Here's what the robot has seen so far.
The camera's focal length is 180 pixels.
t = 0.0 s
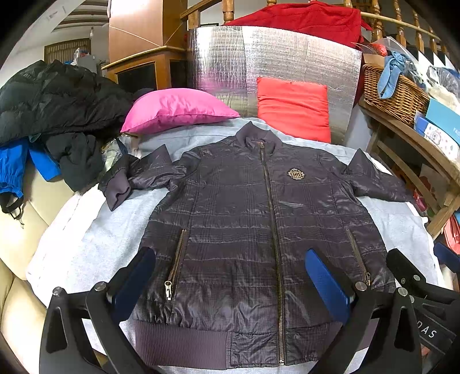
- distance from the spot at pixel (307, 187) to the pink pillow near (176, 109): 45.8 centimeters
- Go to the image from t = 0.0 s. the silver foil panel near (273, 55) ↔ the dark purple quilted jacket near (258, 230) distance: 95.2 centimeters
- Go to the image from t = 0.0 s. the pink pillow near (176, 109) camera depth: 50.1 centimeters
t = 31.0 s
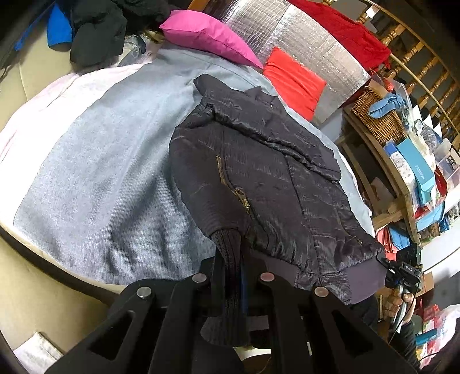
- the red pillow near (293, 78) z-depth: 75.3 centimeters
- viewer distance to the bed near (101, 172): 17.8 centimeters
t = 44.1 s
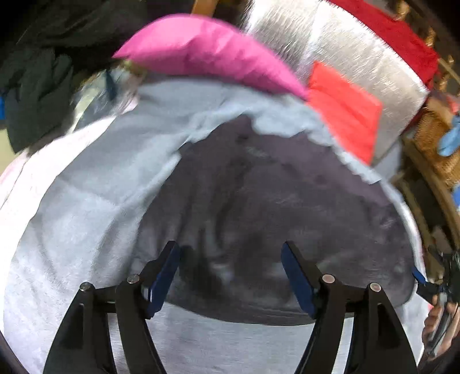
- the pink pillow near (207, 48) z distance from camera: 20.9 centimeters
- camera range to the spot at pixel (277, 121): 34.6 centimeters
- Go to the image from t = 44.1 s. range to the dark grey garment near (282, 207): 17.8 centimeters
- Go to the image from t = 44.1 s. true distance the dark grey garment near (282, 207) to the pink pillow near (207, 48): 26.4 centimeters
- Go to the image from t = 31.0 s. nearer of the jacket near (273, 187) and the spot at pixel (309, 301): the spot at pixel (309, 301)
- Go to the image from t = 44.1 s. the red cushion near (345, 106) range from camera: 51.0 centimeters
